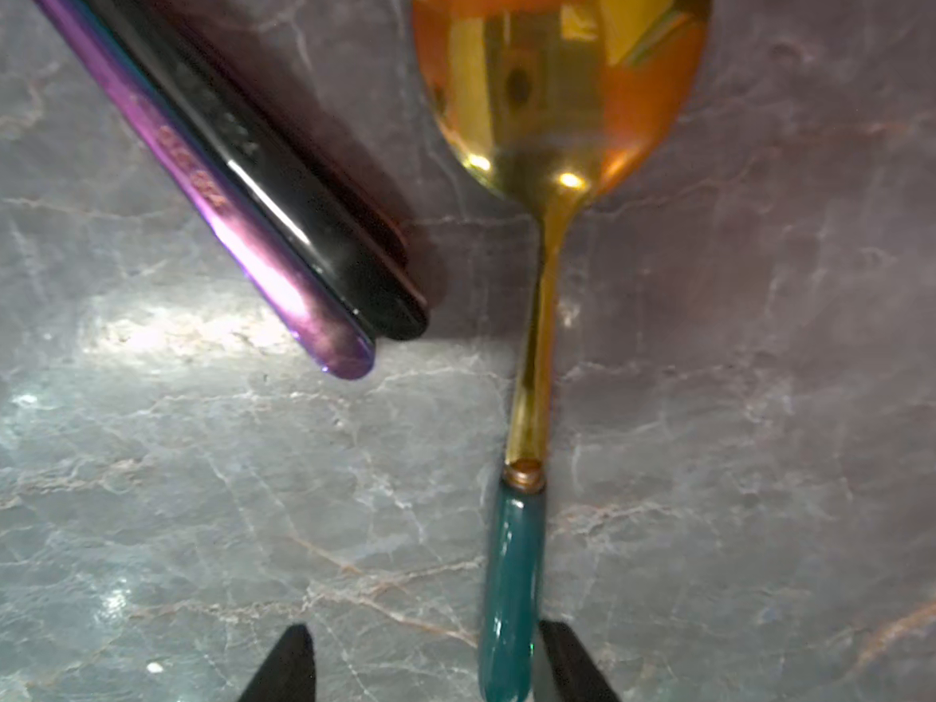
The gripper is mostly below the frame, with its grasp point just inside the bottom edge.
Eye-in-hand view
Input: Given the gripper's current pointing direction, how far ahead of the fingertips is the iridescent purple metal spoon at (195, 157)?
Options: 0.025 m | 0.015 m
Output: 0.025 m
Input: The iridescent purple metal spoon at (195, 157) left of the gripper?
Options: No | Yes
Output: Yes
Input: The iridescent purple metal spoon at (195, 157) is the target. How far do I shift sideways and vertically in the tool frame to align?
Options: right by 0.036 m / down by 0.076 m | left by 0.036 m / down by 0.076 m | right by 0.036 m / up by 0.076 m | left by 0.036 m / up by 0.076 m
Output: left by 0.036 m / up by 0.076 m
